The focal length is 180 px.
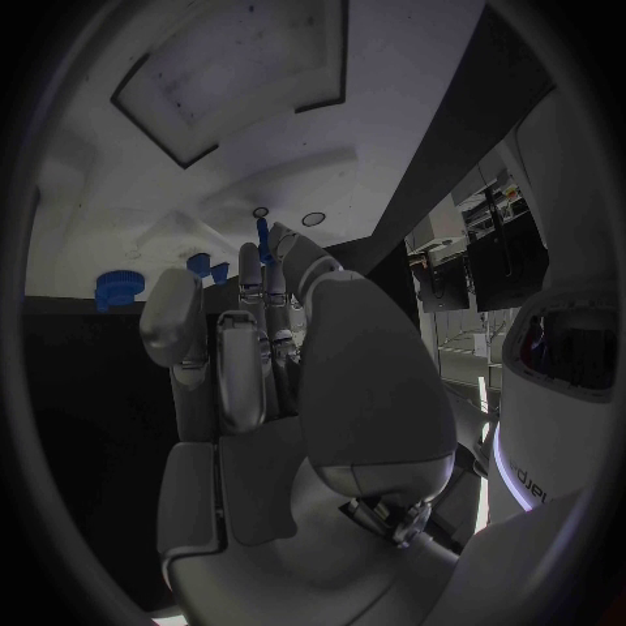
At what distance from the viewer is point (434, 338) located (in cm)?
260.2

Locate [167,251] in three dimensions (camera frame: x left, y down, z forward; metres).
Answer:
(0.125, -0.044, 0.122)

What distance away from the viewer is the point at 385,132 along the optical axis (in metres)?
0.075

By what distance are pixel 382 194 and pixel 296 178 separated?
0.294ft

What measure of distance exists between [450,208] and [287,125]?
63.11 inches

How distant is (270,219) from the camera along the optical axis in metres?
0.135

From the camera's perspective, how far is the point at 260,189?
9.8 cm

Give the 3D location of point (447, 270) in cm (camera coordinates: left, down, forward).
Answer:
(-115.3, -27.8, 116.9)

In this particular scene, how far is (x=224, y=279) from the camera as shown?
0.619ft

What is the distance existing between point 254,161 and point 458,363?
3214 millimetres

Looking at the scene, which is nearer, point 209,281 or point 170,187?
point 170,187

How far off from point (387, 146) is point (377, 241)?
0.677ft

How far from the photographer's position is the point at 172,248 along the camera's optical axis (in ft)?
0.400

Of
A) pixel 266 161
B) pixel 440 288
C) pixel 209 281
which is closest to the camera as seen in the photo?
pixel 266 161

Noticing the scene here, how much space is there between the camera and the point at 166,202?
0.083m

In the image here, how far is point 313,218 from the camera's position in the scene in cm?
15.1

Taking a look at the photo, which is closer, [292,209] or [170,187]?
[170,187]
